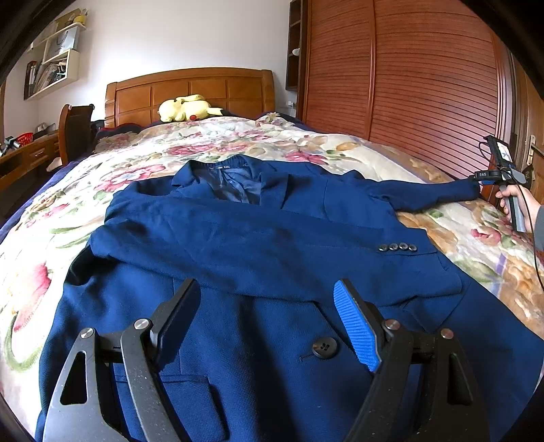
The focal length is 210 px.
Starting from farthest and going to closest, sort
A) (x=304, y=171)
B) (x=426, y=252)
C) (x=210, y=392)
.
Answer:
(x=304, y=171) → (x=426, y=252) → (x=210, y=392)

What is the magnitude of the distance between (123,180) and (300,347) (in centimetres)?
52.1

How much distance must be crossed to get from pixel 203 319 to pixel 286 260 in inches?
3.73

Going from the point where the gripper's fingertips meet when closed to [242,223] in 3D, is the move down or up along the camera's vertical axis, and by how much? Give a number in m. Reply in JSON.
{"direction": "up", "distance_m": 0.040}

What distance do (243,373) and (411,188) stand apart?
426 mm

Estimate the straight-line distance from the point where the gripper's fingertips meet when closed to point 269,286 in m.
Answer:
0.041

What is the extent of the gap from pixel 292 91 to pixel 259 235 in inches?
72.75

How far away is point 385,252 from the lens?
0.697 feet

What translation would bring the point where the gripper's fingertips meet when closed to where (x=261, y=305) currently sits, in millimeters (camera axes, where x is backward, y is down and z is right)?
(-25, 25, -3)

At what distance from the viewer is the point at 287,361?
0.382 feet

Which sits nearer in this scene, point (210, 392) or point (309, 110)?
point (210, 392)

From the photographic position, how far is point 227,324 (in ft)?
0.448

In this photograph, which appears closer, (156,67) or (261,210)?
(261,210)

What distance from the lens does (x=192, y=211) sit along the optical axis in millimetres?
244

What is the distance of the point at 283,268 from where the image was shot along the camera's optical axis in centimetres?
18.9

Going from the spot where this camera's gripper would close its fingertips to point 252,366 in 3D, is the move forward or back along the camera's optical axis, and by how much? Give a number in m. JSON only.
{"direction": "back", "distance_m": 0.020}

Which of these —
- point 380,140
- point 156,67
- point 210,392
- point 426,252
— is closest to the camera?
point 210,392

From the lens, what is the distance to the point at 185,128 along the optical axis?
3.503ft

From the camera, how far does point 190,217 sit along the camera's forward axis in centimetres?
23.9

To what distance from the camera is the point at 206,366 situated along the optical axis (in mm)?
103

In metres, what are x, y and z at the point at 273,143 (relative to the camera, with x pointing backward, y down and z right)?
(-0.714, -0.306, 0.025)

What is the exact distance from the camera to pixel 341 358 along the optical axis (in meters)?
0.113

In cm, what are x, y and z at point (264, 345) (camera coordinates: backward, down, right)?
(-12.6, 7.9, -0.2)

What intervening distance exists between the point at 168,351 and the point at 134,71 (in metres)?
1.871

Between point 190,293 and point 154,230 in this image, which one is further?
point 154,230

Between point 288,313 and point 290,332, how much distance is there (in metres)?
0.017

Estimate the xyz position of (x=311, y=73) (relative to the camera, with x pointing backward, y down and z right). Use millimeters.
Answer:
(-1150, -1088, 314)
